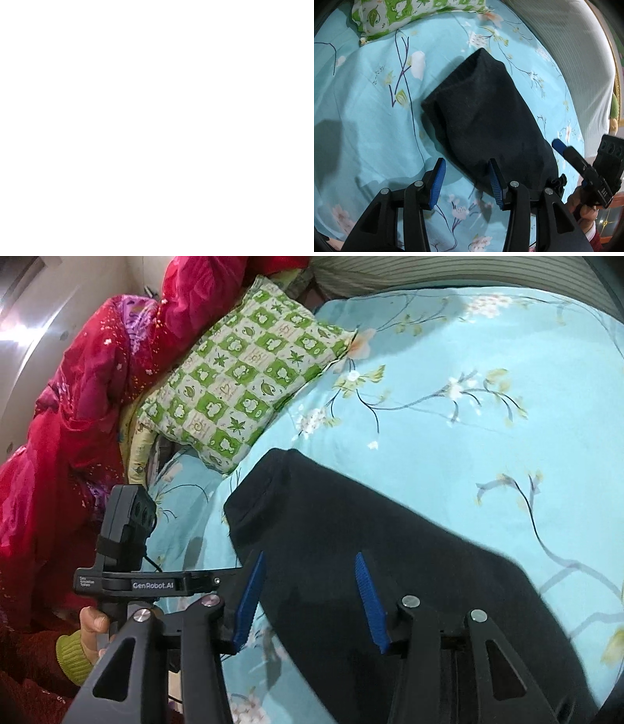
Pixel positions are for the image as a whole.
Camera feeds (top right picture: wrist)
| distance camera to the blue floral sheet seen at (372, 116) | 10.6 cm |
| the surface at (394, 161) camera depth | 11.5 cm |
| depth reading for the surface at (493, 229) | 17.5 cm |
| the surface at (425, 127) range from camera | 14.0 cm |
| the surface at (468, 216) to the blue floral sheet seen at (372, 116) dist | 19.7 cm |
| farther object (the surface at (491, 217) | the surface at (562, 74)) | the surface at (562, 74) |
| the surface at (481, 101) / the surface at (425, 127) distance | 8.4 cm |
